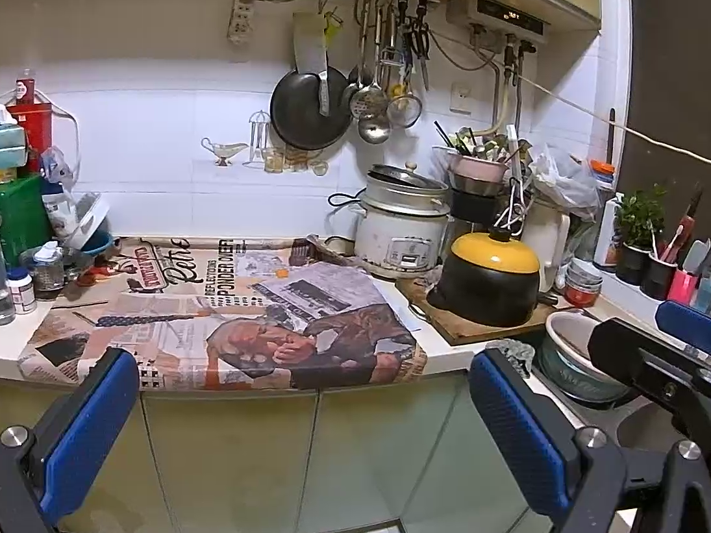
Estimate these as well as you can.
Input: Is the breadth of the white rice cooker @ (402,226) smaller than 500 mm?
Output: Yes.
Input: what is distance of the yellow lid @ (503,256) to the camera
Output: 805 mm.
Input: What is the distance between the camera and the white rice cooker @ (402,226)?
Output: 985 mm.
